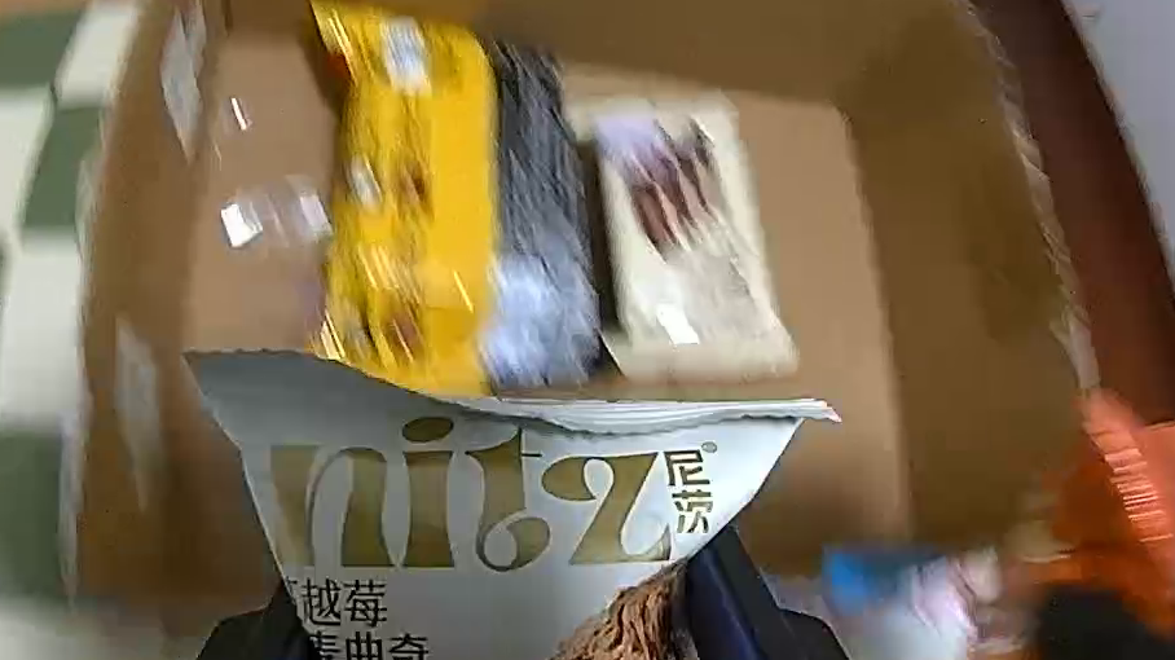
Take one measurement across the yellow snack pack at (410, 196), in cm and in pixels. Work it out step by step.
Actual size ≈ 6.2 cm
Endpoints: (334, 197), (495, 195)
Size in the image = √((495 - 334)² + (197 - 195)²) = 161 px
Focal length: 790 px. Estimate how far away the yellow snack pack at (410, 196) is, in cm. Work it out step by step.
Depth = focal length × actual size / size in the image = 790 × 6.2 / 161 = 30.4 cm
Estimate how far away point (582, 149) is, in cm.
33.0
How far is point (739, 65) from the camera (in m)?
0.350
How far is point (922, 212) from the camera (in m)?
0.347
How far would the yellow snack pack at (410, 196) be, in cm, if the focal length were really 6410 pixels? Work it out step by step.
Depth = focal length × actual size / size in the image = 6410 × 6.2 / 161 = 246.8 cm
